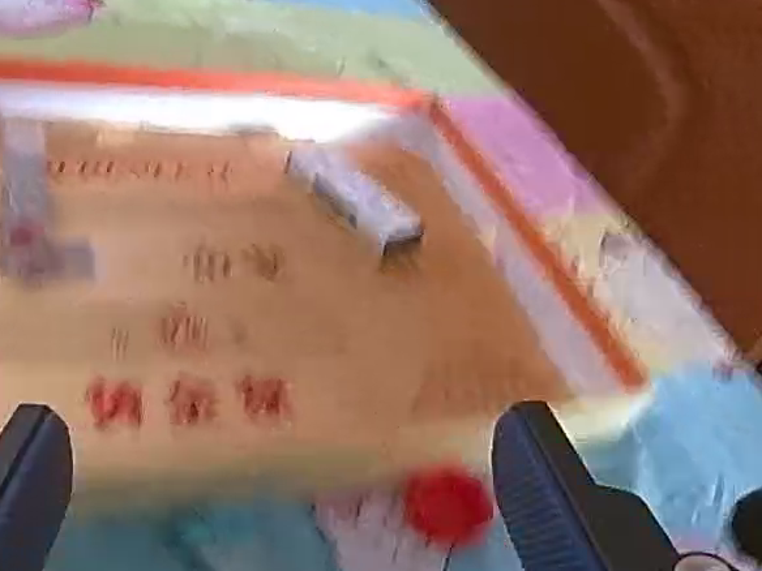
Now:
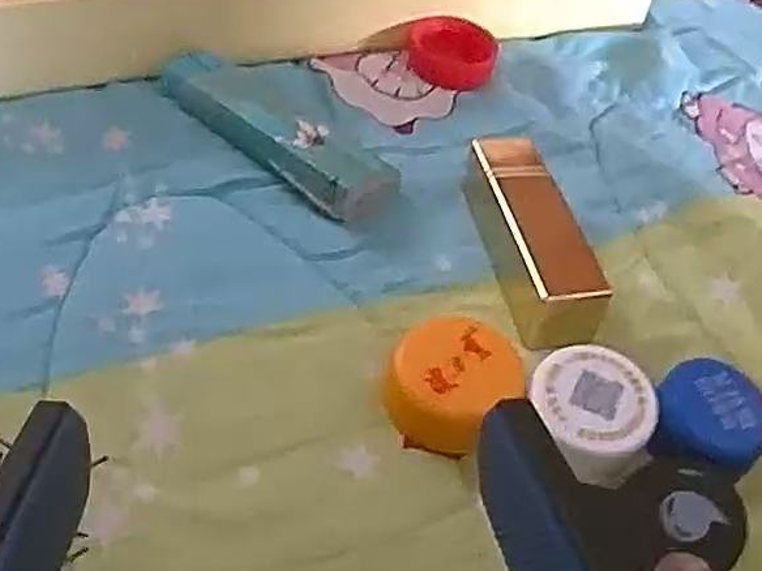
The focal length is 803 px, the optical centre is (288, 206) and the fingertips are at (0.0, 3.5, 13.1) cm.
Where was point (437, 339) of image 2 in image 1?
out of view
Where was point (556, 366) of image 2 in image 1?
out of view
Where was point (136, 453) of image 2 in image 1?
out of view
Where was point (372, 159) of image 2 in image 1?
out of view
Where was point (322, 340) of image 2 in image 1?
out of view
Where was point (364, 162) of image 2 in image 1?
out of view
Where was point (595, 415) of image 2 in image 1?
out of view
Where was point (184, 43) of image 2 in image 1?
[198, 500]
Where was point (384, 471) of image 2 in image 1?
out of view
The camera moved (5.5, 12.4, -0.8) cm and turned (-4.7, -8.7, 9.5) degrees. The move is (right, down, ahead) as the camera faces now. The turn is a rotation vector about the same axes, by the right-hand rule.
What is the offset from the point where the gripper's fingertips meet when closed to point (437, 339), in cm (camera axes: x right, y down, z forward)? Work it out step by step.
In image 1: out of view, so can't triangulate
Depth ≈ 16.7 cm
Right of the camera = (x - centre x) * depth / focal length = (437 - 288) * 16.7 / 803 = 3.1 cm
Down from the camera = (y - centre y) * depth / focal length = (339 - 206) * 16.7 / 803 = 2.8 cm
From the fingertips = (right, down, depth) - fingertips = (3.1, 2.8, 16.7) - (0.0, 3.5, 13.1) = (3.1, -0.7, 3.6) cm
Between the fingers? no
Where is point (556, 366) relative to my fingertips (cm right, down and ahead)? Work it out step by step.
In image 1: out of view, so can't triangulate
Depth ≈ 16.2 cm
Right of the camera ≈ 5.7 cm
Down from the camera ≈ 3.4 cm
From the fingertips = (right, down, depth) - fingertips = (5.7, 3.4, 16.2) - (0.0, 3.5, 13.1) = (5.7, -0.1, 3.1) cm
Between the fingers? no
